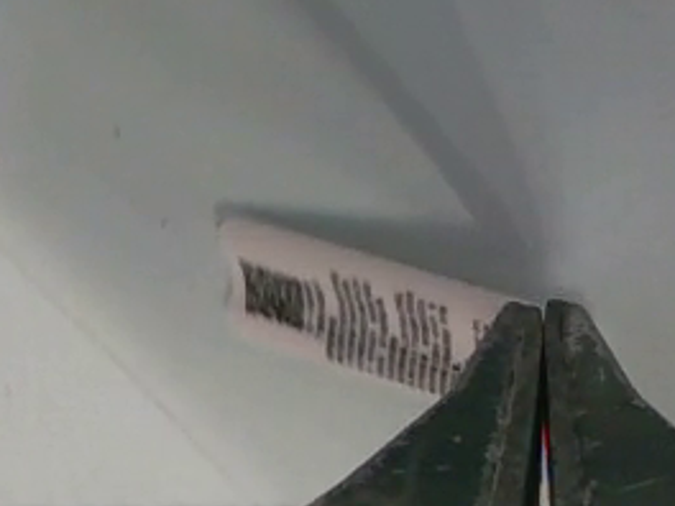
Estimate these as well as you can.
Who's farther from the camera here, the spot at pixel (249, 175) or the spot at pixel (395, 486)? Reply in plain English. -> Comparing the spot at pixel (249, 175) with the spot at pixel (395, 486), the object at greater depth is the spot at pixel (249, 175).
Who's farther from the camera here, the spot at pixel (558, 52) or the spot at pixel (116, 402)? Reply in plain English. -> Comparing the spot at pixel (558, 52) with the spot at pixel (116, 402), the object at greater depth is the spot at pixel (116, 402).
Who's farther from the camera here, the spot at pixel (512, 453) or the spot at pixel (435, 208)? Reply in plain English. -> Comparing the spot at pixel (512, 453) with the spot at pixel (435, 208), the object at greater depth is the spot at pixel (435, 208).
